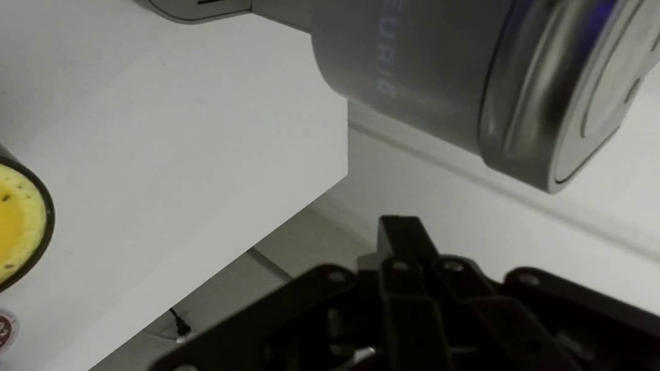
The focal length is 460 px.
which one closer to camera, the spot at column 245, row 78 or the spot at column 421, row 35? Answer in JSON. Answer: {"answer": "spot at column 421, row 35"}
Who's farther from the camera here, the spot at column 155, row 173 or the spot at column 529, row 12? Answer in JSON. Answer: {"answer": "spot at column 155, row 173"}
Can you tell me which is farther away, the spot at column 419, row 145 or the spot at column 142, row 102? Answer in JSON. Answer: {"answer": "spot at column 419, row 145"}
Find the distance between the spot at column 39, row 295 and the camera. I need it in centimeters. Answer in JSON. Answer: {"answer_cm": 38.1}
